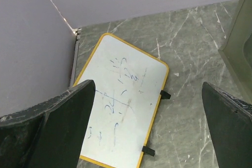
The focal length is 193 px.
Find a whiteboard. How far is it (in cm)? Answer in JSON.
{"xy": [123, 101], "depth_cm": 46.9}
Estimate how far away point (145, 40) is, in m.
0.66
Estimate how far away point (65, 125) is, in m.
0.10
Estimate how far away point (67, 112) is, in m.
0.11
